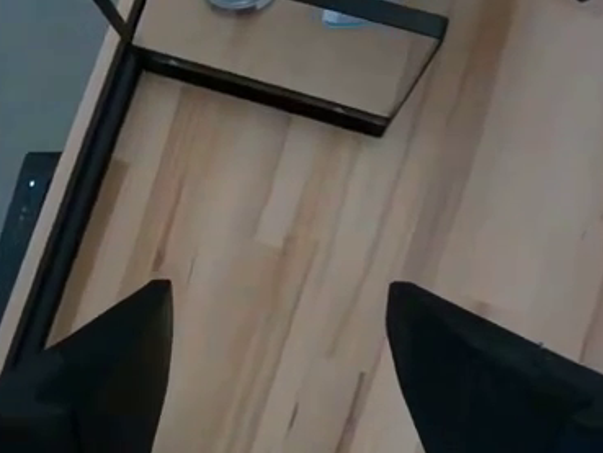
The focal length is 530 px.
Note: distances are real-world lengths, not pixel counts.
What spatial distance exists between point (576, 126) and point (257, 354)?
0.298 metres

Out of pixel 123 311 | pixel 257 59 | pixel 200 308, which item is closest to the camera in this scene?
pixel 123 311

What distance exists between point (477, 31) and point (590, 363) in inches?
10.37

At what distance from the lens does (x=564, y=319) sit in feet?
1.352

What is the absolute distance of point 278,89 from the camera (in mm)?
383

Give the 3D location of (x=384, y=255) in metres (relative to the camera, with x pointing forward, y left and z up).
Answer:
(0.413, -0.062, -0.022)

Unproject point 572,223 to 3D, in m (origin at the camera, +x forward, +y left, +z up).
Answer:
(0.419, -0.200, 0.003)

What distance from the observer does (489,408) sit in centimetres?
7.6

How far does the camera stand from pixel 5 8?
1285 mm

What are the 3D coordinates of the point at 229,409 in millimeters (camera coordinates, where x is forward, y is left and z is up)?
(400, 56, -139)

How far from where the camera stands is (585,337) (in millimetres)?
411

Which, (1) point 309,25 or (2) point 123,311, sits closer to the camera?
(2) point 123,311

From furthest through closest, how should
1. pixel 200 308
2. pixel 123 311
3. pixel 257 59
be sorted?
pixel 200 308
pixel 257 59
pixel 123 311

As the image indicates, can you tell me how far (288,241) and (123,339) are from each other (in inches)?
13.32

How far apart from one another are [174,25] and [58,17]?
1123 mm

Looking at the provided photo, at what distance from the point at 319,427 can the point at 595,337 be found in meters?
0.212

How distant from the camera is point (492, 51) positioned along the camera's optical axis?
43.0 cm

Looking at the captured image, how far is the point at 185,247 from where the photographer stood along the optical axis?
1.345 feet

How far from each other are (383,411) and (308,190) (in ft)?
0.572

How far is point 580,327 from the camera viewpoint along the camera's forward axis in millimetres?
412

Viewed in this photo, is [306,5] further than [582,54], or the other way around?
[582,54]

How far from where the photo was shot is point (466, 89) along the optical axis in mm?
427

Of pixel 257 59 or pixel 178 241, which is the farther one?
pixel 178 241
